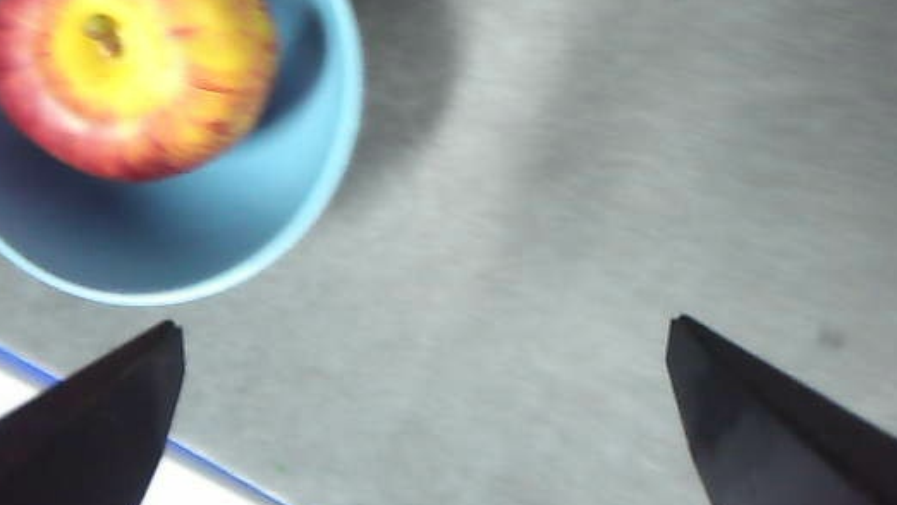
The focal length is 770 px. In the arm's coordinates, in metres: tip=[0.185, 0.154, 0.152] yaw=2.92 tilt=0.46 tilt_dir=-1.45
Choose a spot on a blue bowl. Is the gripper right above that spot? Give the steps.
Blue bowl: at (181, 237)
Where the gripper would land: (491, 274)
Error right in the image: about -0.089 m
Error up in the image: about 0.012 m
Image right, in the arm's axes = (cos(yaw), sin(yaw)) = (cos(2.92), sin(2.92)) = (-0.976, 0.220)
Image up, in the arm's axes = (-sin(yaw), cos(yaw)) = (-0.220, -0.976)
Move = error right * image right + error up * image up = -0.089 * (-0.976, 0.220) + 0.012 * (-0.220, -0.976) = (0.084, -0.031) m
New position = tip + move = (0.185, 0.154) + (0.084, -0.031) = (0.269, 0.123) m
Length of the move = sqrt(0.084^2 + (-0.031)^2) = 0.090 m
Lined up (within 0.02 m)? 0.090 >= 0.02, so no
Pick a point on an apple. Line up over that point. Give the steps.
Apple: at (131, 40)
Where the gripper would land: (491, 274)
Error right in the image: about -0.087 m
Error up in the image: about 0.063 m
Image right, in the arm's axes = (cos(yaw), sin(yaw)) = (cos(2.92), sin(2.92)) = (-0.976, 0.220)
Image up, in the arm's axes = (-sin(yaw), cos(yaw)) = (-0.220, -0.976)
Move = error right * image right + error up * image up = -0.087 * (-0.976, 0.220) + 0.063 * (-0.220, -0.976) = (0.071, -0.081) m
New position = tip + move = (0.185, 0.154) + (0.071, -0.081) = (0.256, 0.073) m
Length of the move = sqrt(0.071^2 + (-0.081)^2) = 0.108 m
Lined up to begin with (within 0.02 m)? 0.108 >= 0.02, so no
